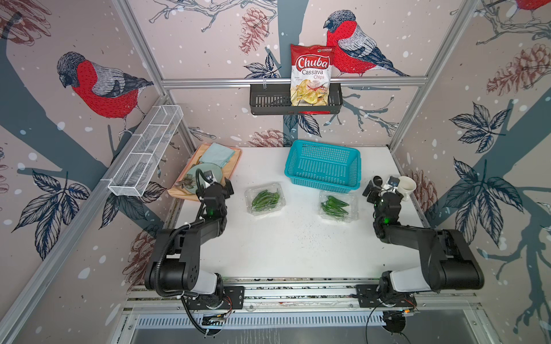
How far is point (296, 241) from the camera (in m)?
0.881
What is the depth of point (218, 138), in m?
1.219
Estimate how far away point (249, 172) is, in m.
1.068
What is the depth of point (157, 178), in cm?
95.1
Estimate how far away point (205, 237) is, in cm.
58.4
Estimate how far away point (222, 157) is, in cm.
116.2
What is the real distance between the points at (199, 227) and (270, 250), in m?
0.383
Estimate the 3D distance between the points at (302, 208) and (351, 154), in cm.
38.8
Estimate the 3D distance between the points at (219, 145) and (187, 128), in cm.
19.1
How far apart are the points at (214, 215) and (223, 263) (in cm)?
24.0
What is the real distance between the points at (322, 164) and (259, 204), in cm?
42.6
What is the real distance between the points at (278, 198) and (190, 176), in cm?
47.6
